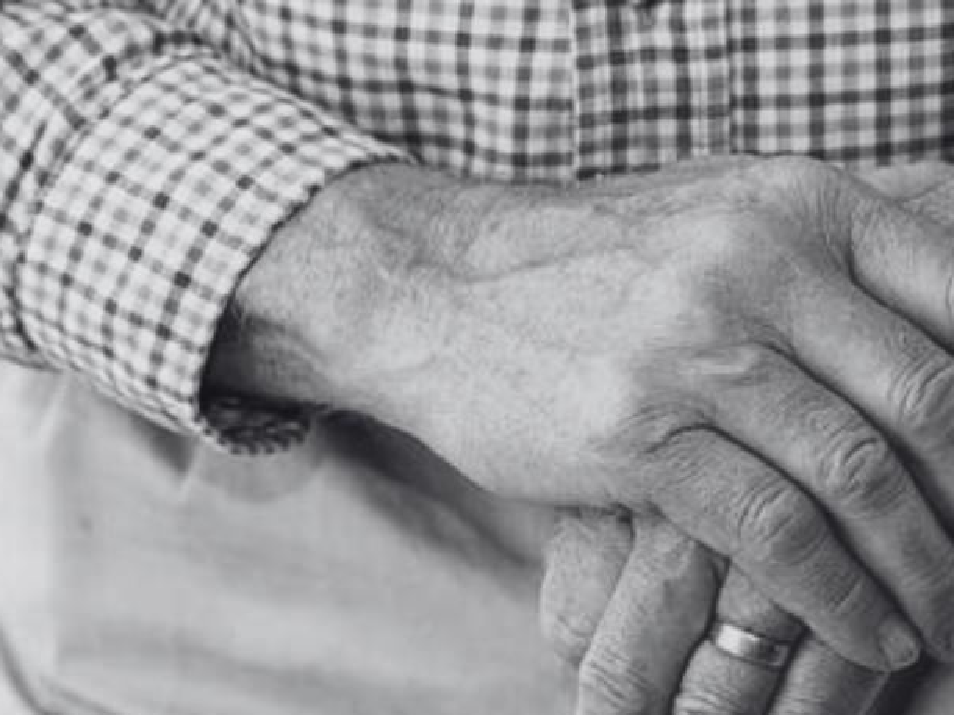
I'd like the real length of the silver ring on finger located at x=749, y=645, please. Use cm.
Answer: It's 2.1cm long.
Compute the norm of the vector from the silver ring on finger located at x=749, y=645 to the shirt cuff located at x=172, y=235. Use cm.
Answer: It's about 19.8cm.
